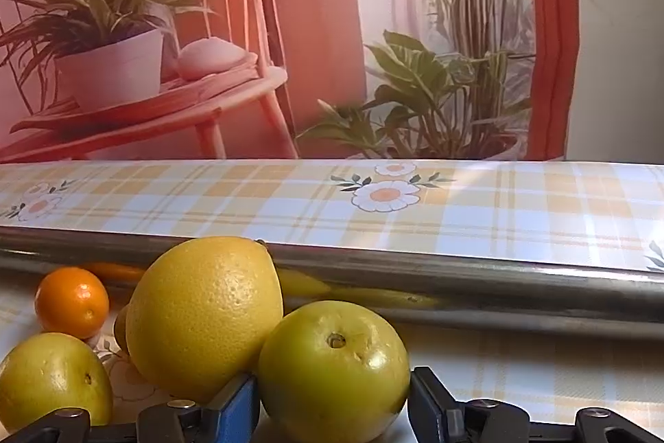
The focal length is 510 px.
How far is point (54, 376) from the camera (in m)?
0.152
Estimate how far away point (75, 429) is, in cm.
8.4
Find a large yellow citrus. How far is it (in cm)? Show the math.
Position in the image: (206, 305)
Endpoints: (160, 387), (244, 239)
Size in the image = √((244 - 160)² + (387 - 239)²) = 170 px
True size ≈ 5.7 cm
Distance from the camera = focal length × true size / size in the image = 510 × 5.7 / 170 = 17.1 cm
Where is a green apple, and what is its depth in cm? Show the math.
Position in the image: (331, 367)
Endpoints: (258, 375), (409, 375)
Size in the image = 409 - 258 = 151 px
True size ≈ 4.2 cm
Distance from the camera = focal length × true size / size in the image = 510 × 4.2 / 151 = 14.2 cm
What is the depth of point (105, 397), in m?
0.168
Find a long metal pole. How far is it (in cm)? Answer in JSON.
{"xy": [442, 290], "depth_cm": 18.4}
